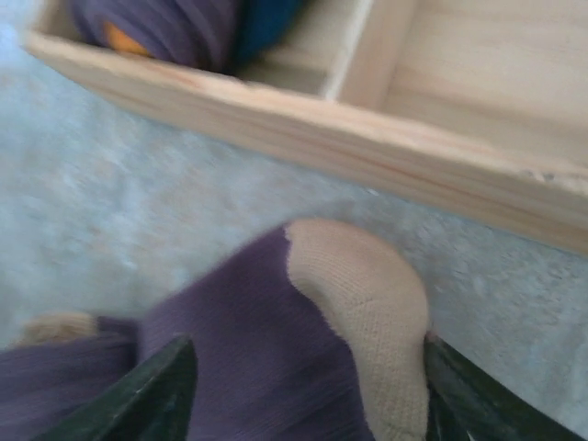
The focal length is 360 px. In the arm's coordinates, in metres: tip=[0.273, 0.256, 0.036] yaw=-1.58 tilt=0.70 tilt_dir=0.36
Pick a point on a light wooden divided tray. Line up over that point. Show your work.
Light wooden divided tray: at (447, 105)
Where the gripper would land: (321, 343)
Gap right in the image: about 0.042 m
Gap up in the image: about 0.077 m
Image right, in the arm's axes = (cos(yaw), sin(yaw)) = (cos(-1.58), sin(-1.58)) = (-0.009, -1.000)
Image up, in the arm's axes = (-sin(yaw), cos(yaw)) = (1.000, -0.009)
Move = gap right * image right + gap up * image up = 0.042 * (-0.009, -1.000) + 0.077 * (1.000, -0.009) = (0.077, -0.043) m
New position = tip + move = (0.273, 0.256) + (0.077, -0.043) = (0.350, 0.213) m
Distance to move = sqrt(0.077^2 + (-0.043)^2) = 0.088 m
Lined up already (within 0.02 m)? 0.088 >= 0.02, so no
